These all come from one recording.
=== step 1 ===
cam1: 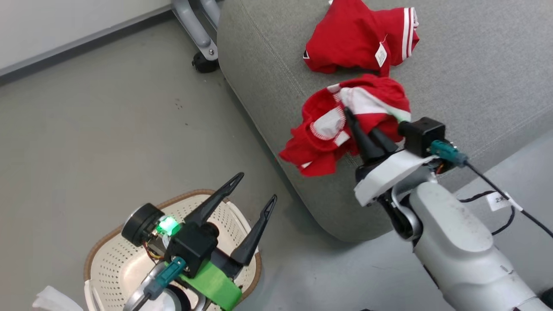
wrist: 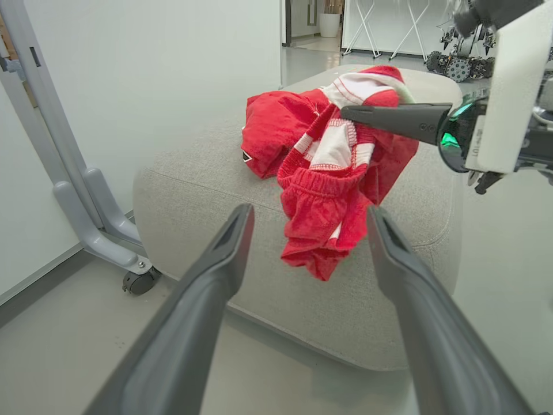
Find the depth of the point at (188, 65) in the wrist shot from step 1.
33.6 inches.
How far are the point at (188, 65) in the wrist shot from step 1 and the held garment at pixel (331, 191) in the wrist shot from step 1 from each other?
32.6 inches.
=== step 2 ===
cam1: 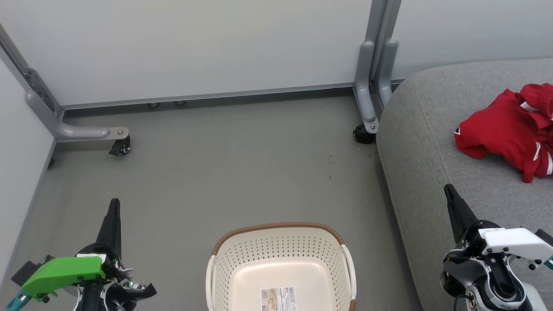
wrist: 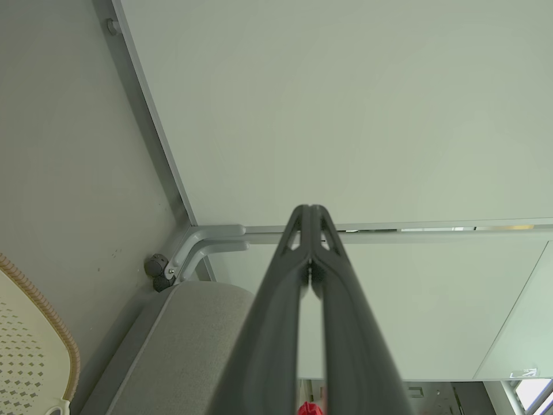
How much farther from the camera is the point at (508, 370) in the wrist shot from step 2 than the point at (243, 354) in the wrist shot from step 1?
28.2 inches.
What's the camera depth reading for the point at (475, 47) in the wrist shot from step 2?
21.6 inches.
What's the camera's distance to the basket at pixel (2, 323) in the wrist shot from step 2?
15.6 inches.
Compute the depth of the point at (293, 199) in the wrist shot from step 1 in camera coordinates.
8.7 inches.
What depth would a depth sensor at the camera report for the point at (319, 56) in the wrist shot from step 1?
149.9 inches.
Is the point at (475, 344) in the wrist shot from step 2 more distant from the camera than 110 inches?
No.
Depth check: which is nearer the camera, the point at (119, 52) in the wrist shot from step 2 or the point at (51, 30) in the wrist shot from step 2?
The point at (51, 30) in the wrist shot from step 2.
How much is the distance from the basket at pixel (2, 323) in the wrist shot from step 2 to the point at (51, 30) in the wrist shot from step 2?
20.6 inches.
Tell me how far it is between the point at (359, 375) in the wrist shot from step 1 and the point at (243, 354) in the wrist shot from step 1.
8.8 inches.
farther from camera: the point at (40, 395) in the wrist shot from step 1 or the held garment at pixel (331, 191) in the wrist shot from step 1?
The point at (40, 395) in the wrist shot from step 1.
